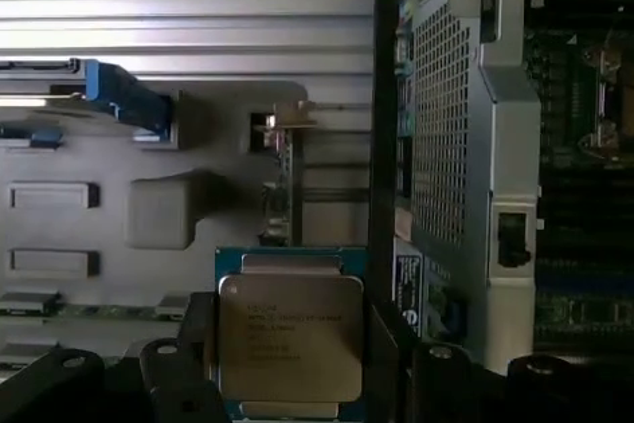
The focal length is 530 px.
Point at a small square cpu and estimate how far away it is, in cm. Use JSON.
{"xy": [290, 318], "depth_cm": 13.8}
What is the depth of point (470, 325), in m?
0.205
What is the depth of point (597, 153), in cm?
33.1
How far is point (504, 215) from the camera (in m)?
0.189
